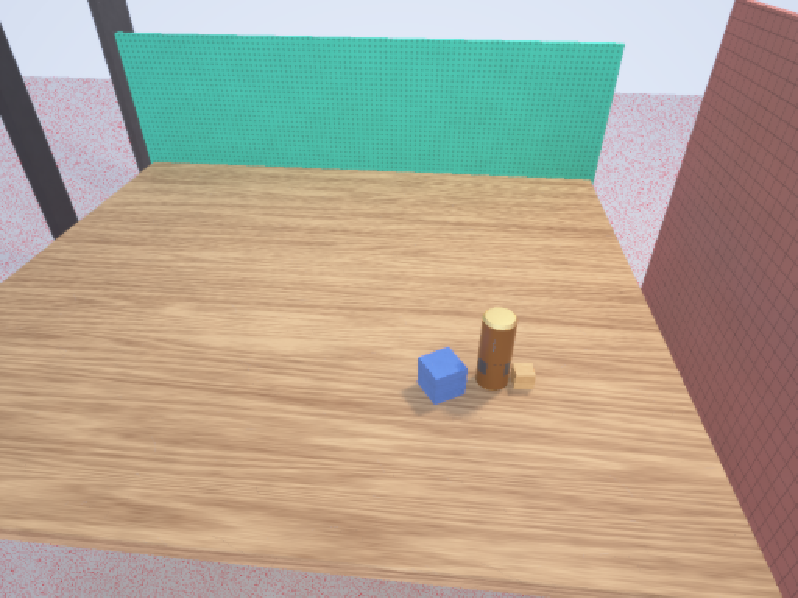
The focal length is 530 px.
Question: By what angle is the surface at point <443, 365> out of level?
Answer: 0°

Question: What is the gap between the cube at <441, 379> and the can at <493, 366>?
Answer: 0.028 m

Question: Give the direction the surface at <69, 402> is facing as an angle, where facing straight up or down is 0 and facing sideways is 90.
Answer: 0°

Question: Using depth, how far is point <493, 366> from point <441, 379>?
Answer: 0.085 m

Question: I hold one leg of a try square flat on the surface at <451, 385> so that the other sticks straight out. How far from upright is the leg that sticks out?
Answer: 90°

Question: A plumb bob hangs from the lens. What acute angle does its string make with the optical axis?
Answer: 54°

